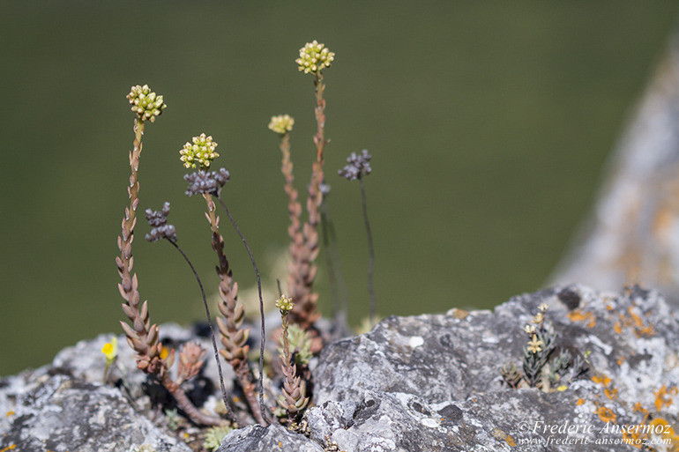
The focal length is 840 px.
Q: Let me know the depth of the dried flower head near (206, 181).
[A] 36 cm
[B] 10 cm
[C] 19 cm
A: [A]
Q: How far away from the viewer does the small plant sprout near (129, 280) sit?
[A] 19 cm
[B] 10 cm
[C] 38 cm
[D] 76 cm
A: [C]
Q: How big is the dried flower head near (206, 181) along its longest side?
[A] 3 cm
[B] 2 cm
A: [B]
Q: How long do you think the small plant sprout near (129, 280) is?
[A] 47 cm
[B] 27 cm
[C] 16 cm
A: [C]
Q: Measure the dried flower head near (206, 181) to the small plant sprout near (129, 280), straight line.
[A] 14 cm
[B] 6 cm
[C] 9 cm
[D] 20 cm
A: [B]
